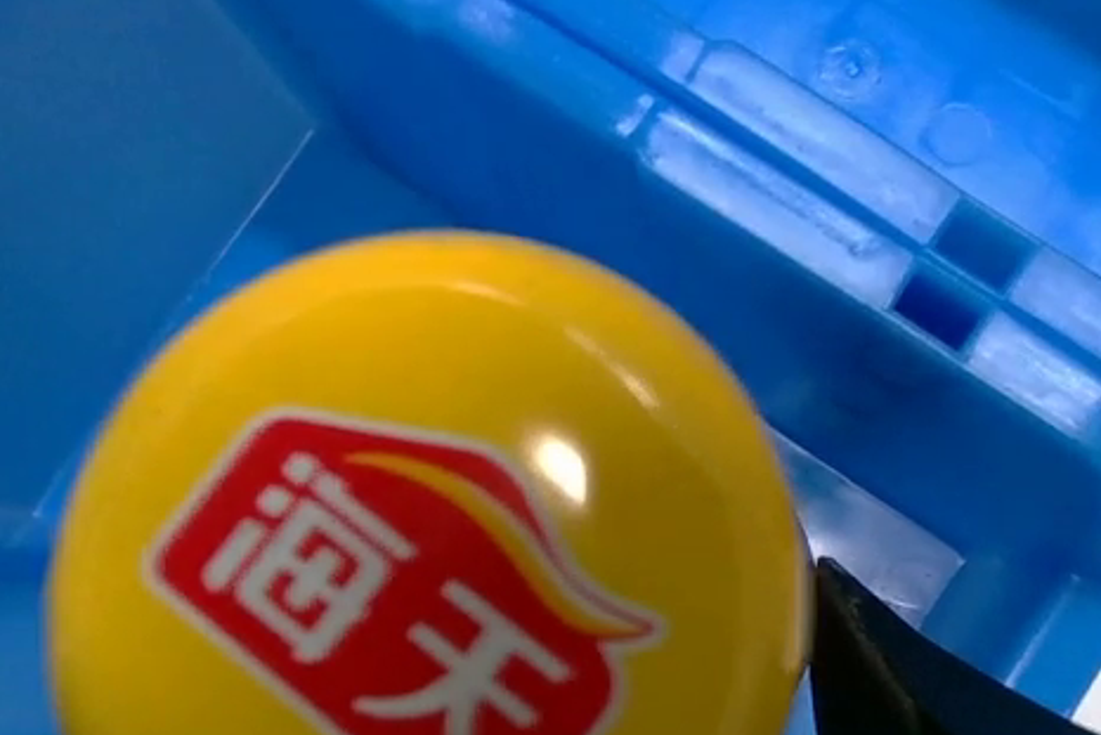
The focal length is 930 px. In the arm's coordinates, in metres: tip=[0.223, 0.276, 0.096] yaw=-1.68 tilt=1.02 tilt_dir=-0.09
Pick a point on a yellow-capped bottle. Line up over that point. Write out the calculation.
Yellow-capped bottle: pixel (431, 592)
Spot straight below the gripper: (637, 580)
Error right in the picture: about -0.009 m
Error up in the picture: about -0.002 m
Picture right, in the arm's axes = (cos(yaw), sin(yaw)) = (cos(-1.68), sin(-1.68)) = (-0.109, -0.994)
Picture up, in the arm's axes = (-sin(yaw), cos(yaw)) = (0.994, -0.109)
Move = error right * picture right + error up * picture up = -0.009 * (-0.109, -0.994) + (-0.002) * (0.994, -0.109) = (-0.001, 0.009) m
New position = tip + move = (0.223, 0.276) + (-0.001, 0.009) = (0.222, 0.285) m
Length of the move = sqrt((-0.001)^2 + 0.009^2) = 0.009 m
Lined up before moving (within 0.02 m)? 0.009 < 0.02, so yes
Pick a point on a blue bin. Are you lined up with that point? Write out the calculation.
Blue bin: pixel (993, 173)
Spot straight below the gripper: (637, 580)
Error right in the picture: about 0.085 m
Error up in the picture: about 0.108 m
Picture right, in the arm's axes = (cos(yaw), sin(yaw)) = (cos(-1.68), sin(-1.68)) = (-0.109, -0.994)
Picture up, in the arm's axes = (-sin(yaw), cos(yaw)) = (0.994, -0.109)
Move = error right * picture right + error up * picture up = 0.085 * (-0.109, -0.994) + 0.108 * (0.994, -0.109) = (0.098, -0.096) m
New position = tip + move = (0.223, 0.276) + (0.098, -0.096) = (0.321, 0.180) m
Length of the move = sqrt(0.098^2 + (-0.096)^2) = 0.137 m
Lined up (within 0.02 m)? 0.137 >= 0.02, so no
